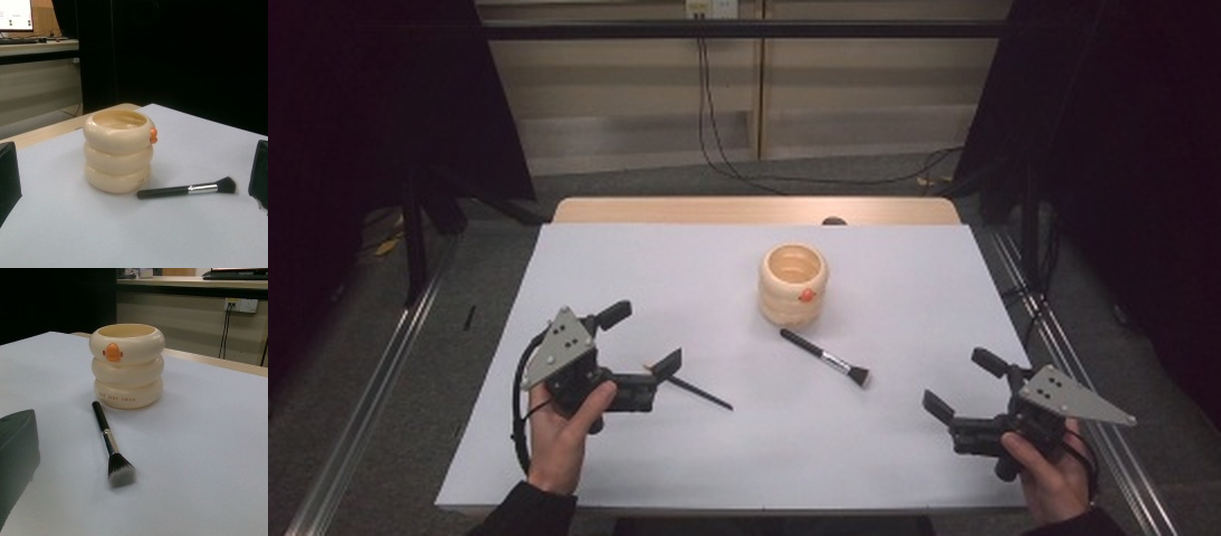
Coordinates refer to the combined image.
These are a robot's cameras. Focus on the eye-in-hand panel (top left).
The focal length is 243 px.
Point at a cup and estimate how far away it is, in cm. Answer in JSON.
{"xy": [116, 151], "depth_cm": 31.5}
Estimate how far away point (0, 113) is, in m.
1.55
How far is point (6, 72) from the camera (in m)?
1.50
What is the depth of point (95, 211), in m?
0.31
